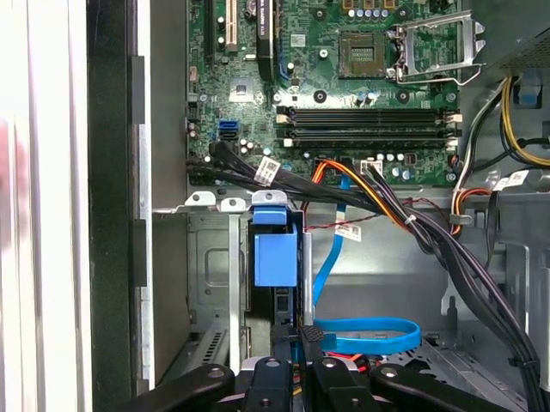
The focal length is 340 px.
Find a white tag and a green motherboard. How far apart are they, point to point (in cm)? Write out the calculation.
White tag: pixel (268, 169), depth ≈ 23.9 cm
Green motherboard: pixel (337, 53), depth ≈ 30.8 cm
Gap in the image plane ≈ 12.9 cm
Depth gap = 30.8 - 23.9 = 6.9 cm
Straight-line distance = √(gap in the image plane² + depth gap²) = √(12.9² + 6.9²) = 14.6 cm
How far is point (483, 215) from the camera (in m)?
0.267
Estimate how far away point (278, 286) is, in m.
0.171
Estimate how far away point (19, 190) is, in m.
0.333
